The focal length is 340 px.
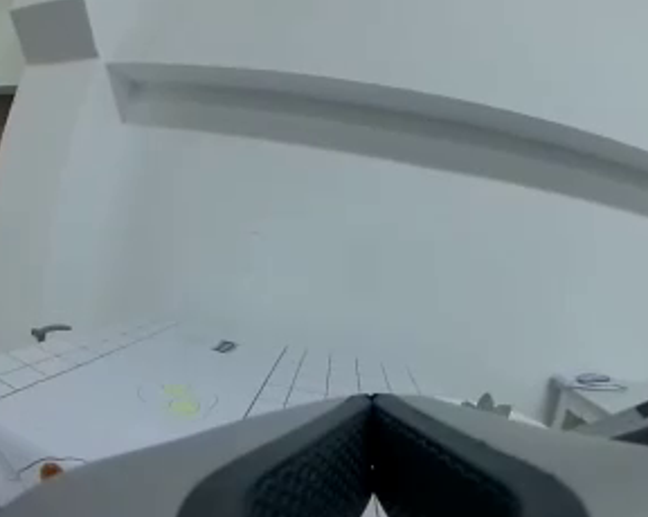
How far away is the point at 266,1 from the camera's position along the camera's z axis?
2.759ft

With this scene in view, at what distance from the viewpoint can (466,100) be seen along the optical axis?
0.766 metres

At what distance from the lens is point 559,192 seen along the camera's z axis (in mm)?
879

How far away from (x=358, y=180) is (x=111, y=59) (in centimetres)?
87.4

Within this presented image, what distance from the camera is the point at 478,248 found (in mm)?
915

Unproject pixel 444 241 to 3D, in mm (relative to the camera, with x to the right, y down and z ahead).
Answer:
(343, -47, 927)

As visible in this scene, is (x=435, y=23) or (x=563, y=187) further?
(x=563, y=187)

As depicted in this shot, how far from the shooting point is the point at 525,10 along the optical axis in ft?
2.413

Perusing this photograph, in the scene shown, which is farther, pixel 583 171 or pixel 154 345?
pixel 583 171

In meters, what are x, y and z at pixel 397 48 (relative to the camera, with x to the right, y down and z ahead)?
(0.181, -0.561, 0.790)

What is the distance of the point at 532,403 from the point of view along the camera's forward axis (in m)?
0.895

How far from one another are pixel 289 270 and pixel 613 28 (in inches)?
50.59

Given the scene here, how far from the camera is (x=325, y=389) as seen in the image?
641 mm

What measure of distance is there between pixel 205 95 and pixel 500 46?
2.976 feet

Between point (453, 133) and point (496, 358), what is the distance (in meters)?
0.693

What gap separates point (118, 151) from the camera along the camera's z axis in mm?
1055

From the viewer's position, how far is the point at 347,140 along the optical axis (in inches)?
37.81

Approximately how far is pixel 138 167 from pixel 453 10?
1080 mm

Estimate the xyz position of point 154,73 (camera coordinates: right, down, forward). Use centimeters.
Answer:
(-54.9, -56.8, 94.7)

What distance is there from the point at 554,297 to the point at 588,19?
900 millimetres
